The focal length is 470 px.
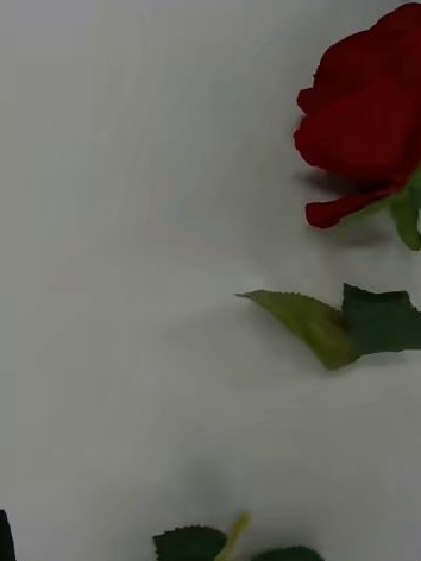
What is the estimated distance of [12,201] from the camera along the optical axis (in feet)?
0.683

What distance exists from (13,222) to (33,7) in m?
0.094

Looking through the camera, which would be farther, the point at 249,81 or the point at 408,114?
the point at 249,81

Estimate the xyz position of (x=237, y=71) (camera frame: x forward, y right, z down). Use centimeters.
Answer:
(22.0, 1.3, -9.8)

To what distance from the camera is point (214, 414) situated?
22.4cm

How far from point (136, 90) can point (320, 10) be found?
9.7cm

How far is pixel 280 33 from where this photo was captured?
0.222 metres

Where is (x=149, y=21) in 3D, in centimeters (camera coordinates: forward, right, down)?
(21.3, -2.8, -11.7)

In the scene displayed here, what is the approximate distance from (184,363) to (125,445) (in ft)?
0.157

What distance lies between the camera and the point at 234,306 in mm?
223

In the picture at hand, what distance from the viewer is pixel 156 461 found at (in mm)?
221

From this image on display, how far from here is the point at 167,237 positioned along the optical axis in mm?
218

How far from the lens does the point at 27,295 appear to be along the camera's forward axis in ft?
0.690

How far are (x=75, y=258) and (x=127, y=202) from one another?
0.035m

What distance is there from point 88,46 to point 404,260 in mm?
181

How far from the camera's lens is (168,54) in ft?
0.706

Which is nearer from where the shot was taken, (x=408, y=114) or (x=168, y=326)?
(x=408, y=114)

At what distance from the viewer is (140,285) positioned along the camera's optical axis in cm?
21.7

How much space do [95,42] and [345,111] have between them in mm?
116

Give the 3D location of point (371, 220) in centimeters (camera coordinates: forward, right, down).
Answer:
(23.1, 8.0, -3.0)
